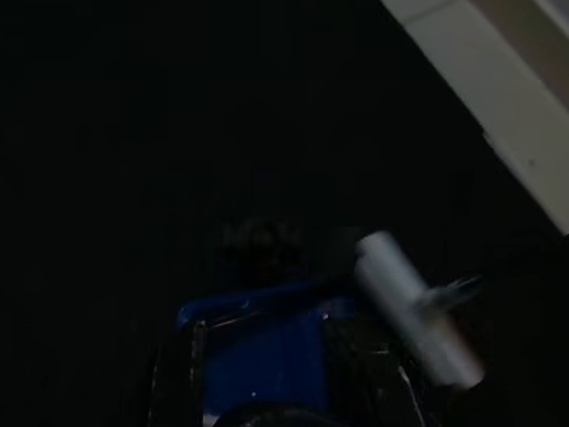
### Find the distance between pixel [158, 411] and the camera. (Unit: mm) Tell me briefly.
Somewhere near 80mm.

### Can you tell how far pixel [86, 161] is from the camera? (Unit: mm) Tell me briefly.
Close to 847mm.

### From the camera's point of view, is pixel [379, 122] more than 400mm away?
Yes.

